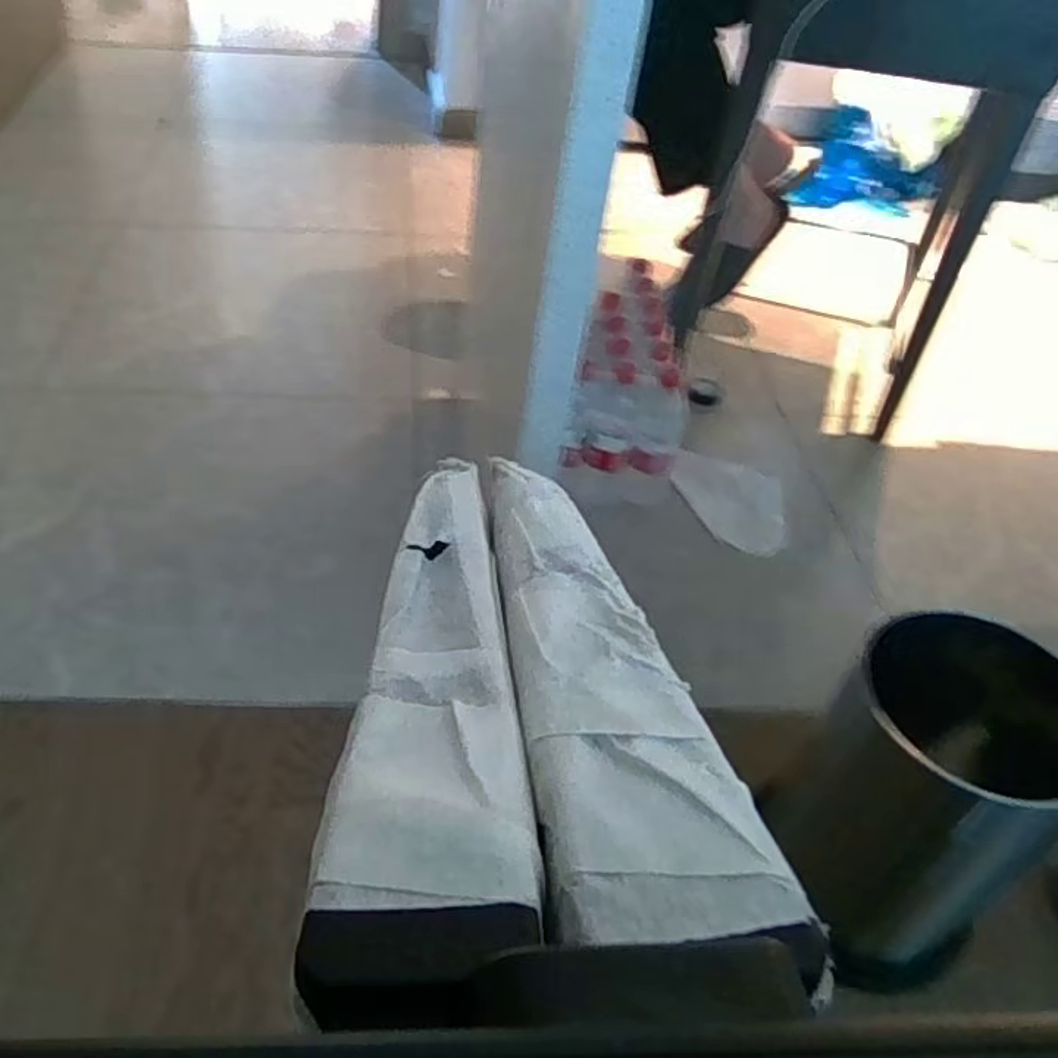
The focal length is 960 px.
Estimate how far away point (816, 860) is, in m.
0.85
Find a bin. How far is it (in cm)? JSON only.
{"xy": [938, 688], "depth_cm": 86.7}
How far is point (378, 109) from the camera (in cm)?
252.9
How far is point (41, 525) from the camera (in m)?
1.28
